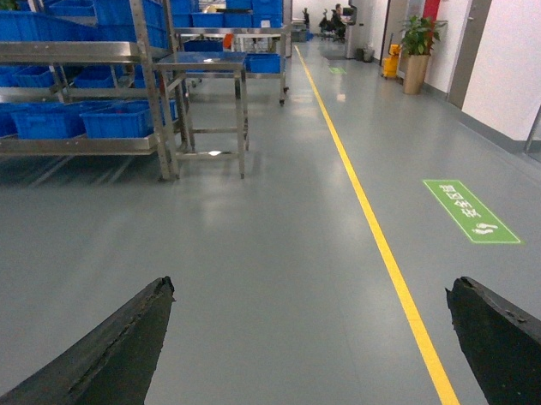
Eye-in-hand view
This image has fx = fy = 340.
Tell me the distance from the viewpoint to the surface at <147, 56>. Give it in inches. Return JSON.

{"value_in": 81.5}

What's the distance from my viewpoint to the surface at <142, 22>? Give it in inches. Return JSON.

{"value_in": 77.9}

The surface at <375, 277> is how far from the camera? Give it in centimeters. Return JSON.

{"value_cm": 156.5}

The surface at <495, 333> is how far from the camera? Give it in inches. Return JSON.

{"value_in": 3.2}

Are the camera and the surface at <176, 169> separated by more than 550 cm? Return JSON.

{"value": false}

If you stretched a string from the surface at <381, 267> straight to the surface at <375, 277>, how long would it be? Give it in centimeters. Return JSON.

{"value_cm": 9.0}

